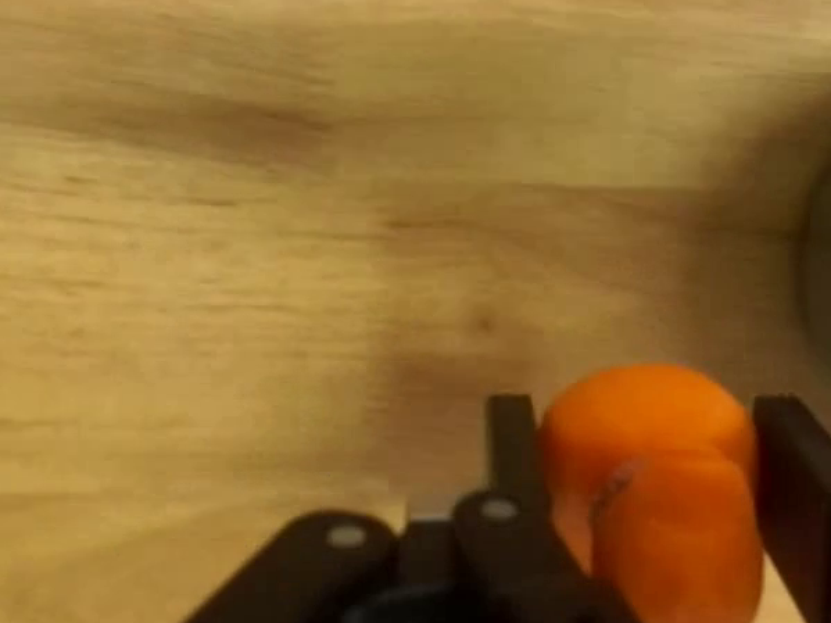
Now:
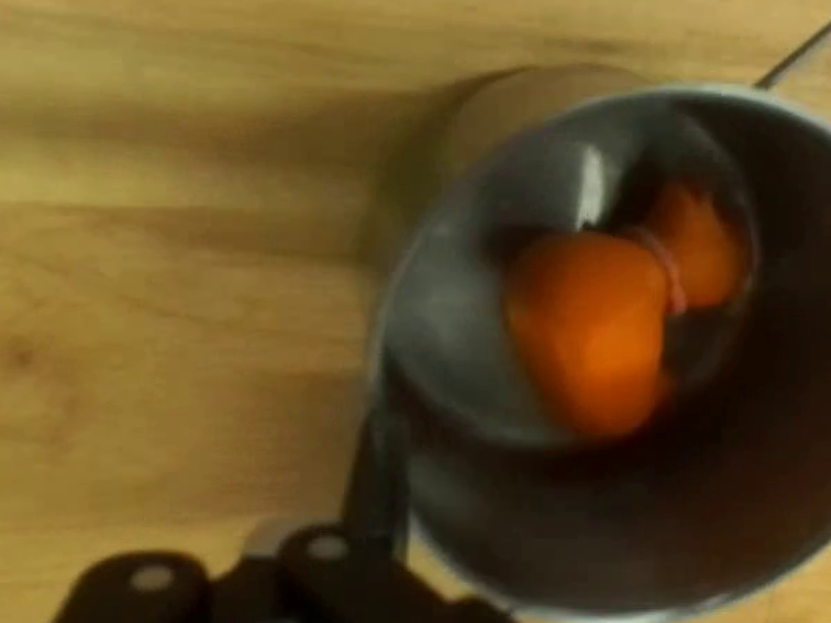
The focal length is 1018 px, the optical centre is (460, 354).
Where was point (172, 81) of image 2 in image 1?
[647, 70]
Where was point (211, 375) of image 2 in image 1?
[647, 342]
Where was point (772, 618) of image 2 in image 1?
out of view
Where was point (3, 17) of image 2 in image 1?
[508, 14]
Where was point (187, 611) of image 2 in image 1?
on the gripper
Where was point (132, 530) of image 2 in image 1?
hidden
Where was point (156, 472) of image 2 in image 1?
hidden
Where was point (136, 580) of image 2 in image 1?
on the gripper
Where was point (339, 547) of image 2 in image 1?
on the gripper
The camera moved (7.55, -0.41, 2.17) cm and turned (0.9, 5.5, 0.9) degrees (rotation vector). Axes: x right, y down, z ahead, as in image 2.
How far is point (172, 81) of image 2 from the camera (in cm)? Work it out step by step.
Match in image 1: (647, 70)
Lens distortion: small
With the camera's turn undone = (647, 70) rotated by (-0.9, -5.5, -0.9) degrees = (543, 89)
Shift in x = 543 - 172 = 371 px
Pixels from centre = 543 - 460 = 83 px
Depth = (focal length * move right - pixels from centre * move ahead) / shift = (1018 * 7.55 - 83 * 2.17) / 371 = (7685.9 - 180.11) / 371 = 7505.79 / 371 = 20.2 cm
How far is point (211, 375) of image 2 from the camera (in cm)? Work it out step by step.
Match in image 1: (647, 342)
Lens distortion: small
With the camera's turn undone = (647, 342) rotated by (-0.9, -5.5, -0.9) degrees = (547, 356)
Shift in x = 547 - 211 = 336 px
Pixels from centre = 547 - 460 = 87 px
Depth = (focal length * move right - pixels from centre * move ahead) / shift = (1018 * 7.55 - 87 * 2.17) / 336 = (7685.9 - 188.79) / 336 = 7497.11 / 336 = 22.3 cm
